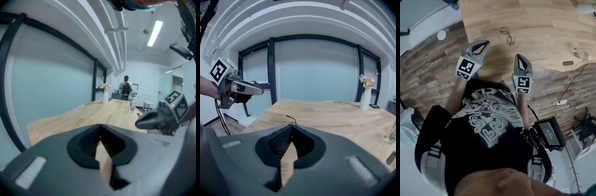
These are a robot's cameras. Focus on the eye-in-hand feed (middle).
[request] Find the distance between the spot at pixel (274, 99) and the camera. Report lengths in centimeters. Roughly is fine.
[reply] 104 cm.
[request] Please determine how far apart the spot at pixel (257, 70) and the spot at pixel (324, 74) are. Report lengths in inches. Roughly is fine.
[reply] 53 in.
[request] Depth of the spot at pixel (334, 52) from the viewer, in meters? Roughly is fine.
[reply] 0.83 m.
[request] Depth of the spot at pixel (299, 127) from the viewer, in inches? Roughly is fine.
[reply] 4 in.
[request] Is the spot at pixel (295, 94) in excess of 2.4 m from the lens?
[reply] No.
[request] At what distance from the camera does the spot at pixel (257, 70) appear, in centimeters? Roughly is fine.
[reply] 99 cm.
